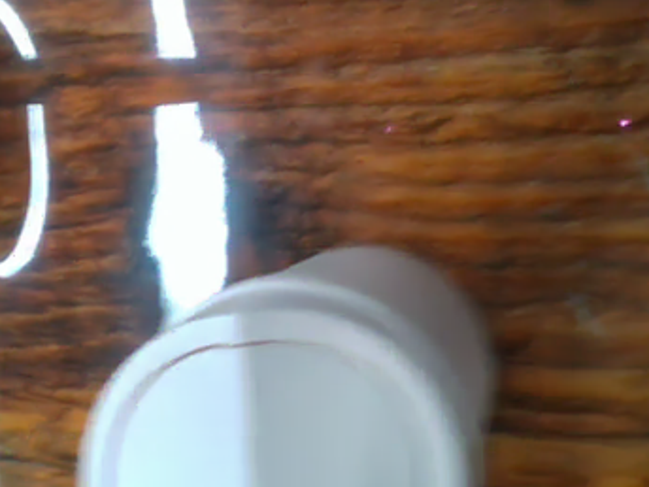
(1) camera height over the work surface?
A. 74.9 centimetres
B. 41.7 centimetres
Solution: B
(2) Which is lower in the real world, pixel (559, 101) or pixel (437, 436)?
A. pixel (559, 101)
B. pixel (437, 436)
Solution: A
